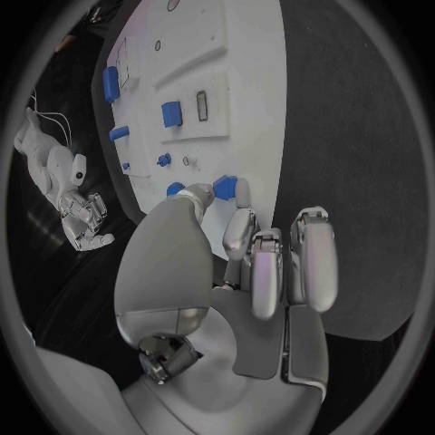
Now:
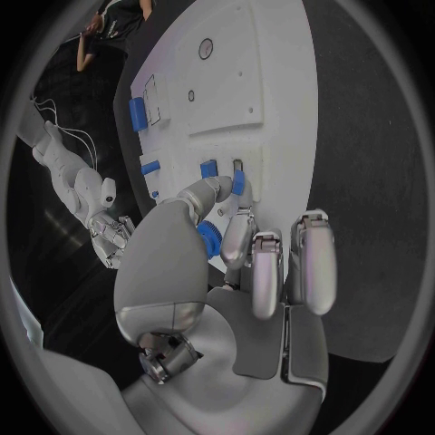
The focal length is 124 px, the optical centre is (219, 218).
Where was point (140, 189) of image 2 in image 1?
[116, 169]
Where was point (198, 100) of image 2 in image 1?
[163, 47]
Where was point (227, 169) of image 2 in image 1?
[191, 106]
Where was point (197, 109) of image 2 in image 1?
[162, 56]
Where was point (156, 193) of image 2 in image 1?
[127, 165]
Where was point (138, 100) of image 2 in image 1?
[111, 68]
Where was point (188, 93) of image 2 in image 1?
[155, 44]
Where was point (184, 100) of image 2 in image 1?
[151, 52]
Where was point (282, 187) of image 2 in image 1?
[254, 113]
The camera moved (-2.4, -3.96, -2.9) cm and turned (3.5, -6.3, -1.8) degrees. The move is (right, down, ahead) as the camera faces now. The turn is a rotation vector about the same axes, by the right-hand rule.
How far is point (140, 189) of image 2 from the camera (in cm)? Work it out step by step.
In image 1: (116, 169)
Lens distortion: too large to triangulate
Depth ≈ 40.6 cm
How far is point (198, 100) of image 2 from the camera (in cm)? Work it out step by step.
In image 1: (163, 47)
Lens distortion: too large to triangulate
Depth ≈ 12.4 cm
